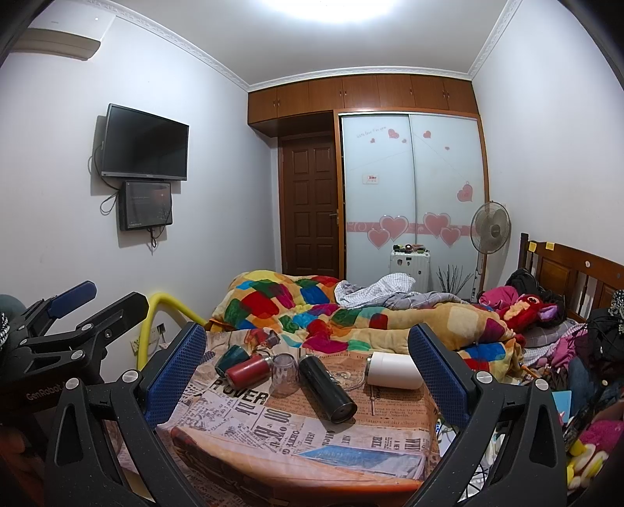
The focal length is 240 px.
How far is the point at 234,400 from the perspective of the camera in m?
0.493

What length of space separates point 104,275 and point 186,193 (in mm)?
906

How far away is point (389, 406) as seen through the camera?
437 millimetres

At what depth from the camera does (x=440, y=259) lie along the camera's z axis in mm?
2116

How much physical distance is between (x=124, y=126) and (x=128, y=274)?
895 mm

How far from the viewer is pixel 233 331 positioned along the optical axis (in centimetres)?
97.3

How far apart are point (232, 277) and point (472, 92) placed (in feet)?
10.717

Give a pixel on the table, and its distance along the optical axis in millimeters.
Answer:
[304,456], 335 millimeters

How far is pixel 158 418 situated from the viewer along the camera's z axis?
64 millimetres

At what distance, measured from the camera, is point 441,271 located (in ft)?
6.948

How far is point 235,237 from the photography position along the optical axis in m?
2.397

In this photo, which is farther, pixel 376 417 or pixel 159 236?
pixel 159 236

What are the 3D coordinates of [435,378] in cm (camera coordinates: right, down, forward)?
(5.7, 5.2, 8.3)

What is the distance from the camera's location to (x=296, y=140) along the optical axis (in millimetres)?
2962

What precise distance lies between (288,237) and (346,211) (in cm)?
111.5

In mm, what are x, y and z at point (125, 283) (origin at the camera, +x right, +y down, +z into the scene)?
(-1078, 152, 1154)

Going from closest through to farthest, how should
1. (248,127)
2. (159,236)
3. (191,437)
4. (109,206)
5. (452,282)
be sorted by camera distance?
1. (191,437)
2. (109,206)
3. (159,236)
4. (452,282)
5. (248,127)

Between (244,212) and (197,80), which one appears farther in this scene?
(244,212)
